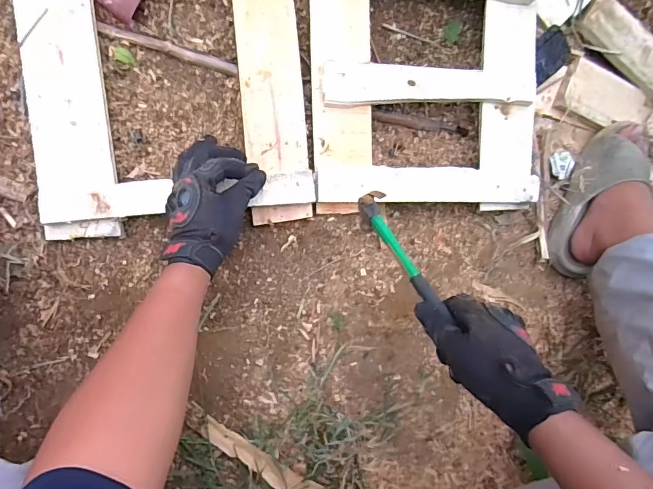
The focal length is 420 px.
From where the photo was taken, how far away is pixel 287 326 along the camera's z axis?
586mm

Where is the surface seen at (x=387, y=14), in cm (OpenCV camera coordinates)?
(9.7, -36.5, 67.2)

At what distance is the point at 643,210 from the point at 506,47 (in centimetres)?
32.1

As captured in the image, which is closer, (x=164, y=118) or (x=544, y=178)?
(x=164, y=118)

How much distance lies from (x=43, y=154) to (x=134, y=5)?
0.24 m

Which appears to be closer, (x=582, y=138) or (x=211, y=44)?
(x=211, y=44)

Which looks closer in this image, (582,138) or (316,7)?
(316,7)

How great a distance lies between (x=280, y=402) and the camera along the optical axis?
1.777ft

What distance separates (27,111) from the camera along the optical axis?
1.773 ft

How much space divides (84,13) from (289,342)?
0.52 meters

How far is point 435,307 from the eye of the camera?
1.472ft

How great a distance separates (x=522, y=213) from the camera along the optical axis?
0.71m

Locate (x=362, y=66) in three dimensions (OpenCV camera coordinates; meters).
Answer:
(0.053, -0.259, 0.613)

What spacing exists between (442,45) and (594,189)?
353mm

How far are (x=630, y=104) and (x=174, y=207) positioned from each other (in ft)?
2.66

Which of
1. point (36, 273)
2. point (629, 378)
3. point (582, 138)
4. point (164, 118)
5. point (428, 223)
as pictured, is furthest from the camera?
point (582, 138)

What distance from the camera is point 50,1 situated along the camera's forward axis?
540mm

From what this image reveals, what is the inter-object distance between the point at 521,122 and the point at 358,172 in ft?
0.93

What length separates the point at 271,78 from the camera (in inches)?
23.68

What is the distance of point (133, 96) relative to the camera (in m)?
0.60

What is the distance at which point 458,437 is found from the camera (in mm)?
590

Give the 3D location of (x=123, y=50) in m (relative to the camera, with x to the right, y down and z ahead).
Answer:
(-0.284, -0.272, 0.592)

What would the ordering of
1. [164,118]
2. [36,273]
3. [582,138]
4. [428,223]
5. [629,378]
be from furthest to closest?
[582,138] → [428,223] → [164,118] → [36,273] → [629,378]
